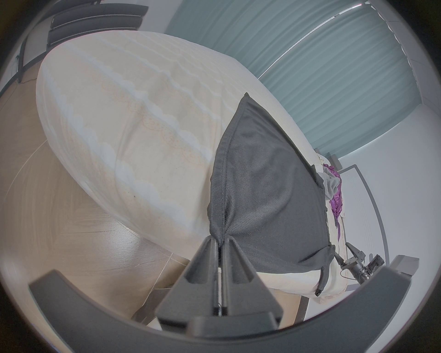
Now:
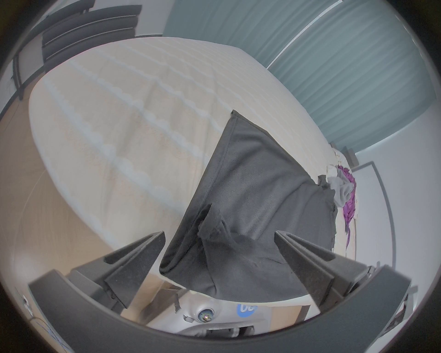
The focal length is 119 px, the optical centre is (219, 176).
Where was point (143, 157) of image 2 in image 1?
[172, 107]
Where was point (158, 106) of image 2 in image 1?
[181, 79]
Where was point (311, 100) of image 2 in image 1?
[298, 109]
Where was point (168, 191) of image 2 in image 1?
[195, 137]
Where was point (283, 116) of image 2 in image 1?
[275, 116]
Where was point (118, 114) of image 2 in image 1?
[148, 75]
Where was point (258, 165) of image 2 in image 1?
[263, 141]
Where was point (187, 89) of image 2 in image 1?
[202, 76]
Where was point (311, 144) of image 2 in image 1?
[299, 143]
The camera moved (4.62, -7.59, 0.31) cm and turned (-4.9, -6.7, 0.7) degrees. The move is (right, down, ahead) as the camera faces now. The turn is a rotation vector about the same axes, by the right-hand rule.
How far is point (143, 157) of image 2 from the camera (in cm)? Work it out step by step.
Same point in image 1: (172, 107)
Lens distortion: too large to triangulate
Depth by eye ≈ 12.8 cm
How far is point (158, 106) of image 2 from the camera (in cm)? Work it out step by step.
Same point in image 1: (181, 79)
Lens distortion: too large to triangulate
Depth by eye ≈ 15.9 cm
